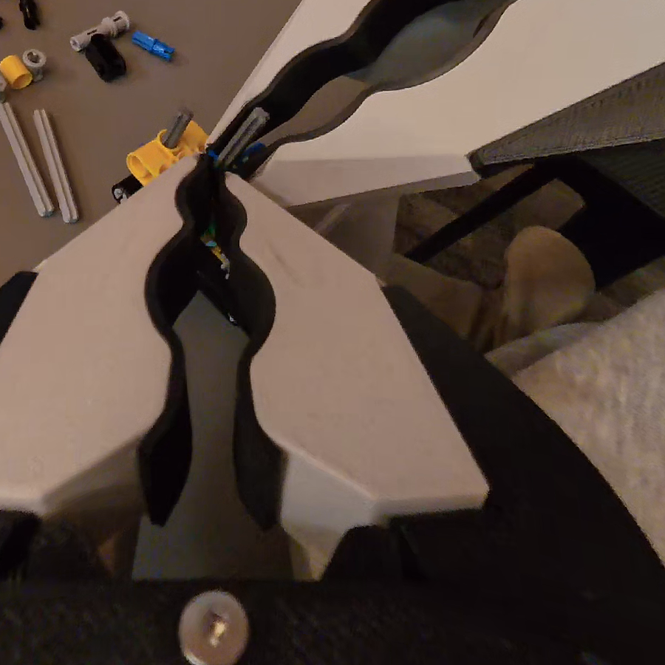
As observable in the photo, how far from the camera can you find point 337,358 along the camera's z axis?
0.279 ft

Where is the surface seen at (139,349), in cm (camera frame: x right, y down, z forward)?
(-2.7, 0.2, 8.0)

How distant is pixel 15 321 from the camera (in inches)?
3.18

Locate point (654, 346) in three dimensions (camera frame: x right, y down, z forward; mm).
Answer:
(87, 1, 193)

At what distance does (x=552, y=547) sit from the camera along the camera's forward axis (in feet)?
0.230

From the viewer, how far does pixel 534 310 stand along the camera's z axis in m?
0.314

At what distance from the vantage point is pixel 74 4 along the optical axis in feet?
0.614

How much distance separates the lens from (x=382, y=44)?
0.140m

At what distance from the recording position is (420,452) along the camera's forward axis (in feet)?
0.250

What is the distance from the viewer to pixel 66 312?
0.084 meters

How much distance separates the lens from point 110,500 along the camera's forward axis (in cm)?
6.8

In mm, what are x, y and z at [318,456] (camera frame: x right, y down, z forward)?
(-3, 13, 73)
